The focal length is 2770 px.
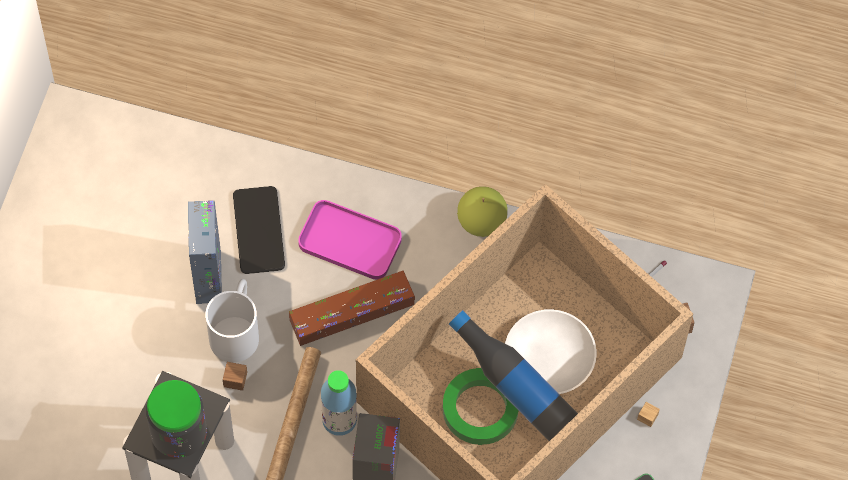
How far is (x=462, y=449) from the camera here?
156.06 inches

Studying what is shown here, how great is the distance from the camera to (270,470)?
4.103m

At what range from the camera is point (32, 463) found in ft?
13.535

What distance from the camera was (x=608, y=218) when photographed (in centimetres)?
511.7

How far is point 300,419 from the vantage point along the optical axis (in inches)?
163.13

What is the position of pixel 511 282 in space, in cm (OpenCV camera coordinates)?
(13.5, 6.5, 425.8)

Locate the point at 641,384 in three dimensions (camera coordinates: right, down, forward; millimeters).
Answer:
(324, 215, 4120)

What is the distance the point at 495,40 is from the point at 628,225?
456 mm

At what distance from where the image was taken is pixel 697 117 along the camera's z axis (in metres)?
5.208

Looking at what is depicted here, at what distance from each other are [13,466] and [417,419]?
24.43 inches

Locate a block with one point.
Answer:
[648, 414]

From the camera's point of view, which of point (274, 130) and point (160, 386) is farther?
point (274, 130)

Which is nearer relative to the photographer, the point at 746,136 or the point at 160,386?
the point at 160,386

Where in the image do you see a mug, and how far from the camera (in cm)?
(232, 324), 422.0 cm

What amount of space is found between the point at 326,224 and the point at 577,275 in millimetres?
397

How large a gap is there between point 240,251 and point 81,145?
31.5 centimetres

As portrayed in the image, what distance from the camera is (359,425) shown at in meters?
4.021

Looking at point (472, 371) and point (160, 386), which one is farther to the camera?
point (472, 371)

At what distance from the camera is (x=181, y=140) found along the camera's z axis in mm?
4355
